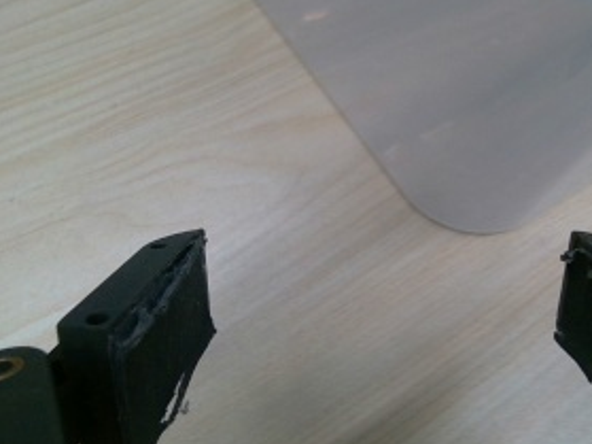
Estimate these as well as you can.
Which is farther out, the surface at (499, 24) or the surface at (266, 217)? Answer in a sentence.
The surface at (499, 24), it's more distant.
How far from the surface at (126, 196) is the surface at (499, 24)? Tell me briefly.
Approximately 0.164 metres.
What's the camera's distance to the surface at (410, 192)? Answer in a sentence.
It's roughly 0.155 metres from the lens.
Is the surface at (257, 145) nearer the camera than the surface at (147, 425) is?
nope
